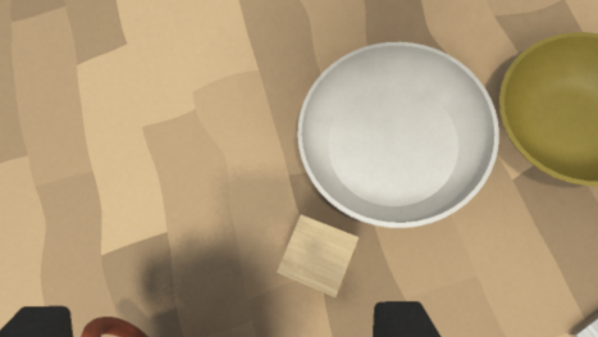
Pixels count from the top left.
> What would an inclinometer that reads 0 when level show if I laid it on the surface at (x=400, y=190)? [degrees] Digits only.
0
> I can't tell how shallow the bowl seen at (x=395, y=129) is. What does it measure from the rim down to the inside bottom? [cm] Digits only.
2.8
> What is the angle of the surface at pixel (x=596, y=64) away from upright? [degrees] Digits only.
40
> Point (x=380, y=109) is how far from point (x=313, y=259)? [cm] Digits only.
11.9
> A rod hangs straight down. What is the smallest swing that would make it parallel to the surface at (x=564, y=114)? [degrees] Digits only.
90
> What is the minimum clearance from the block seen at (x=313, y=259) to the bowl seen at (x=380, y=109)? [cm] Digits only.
1.0
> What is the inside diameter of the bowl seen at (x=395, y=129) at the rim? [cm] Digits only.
11.8
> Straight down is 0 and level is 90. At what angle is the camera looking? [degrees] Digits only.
17
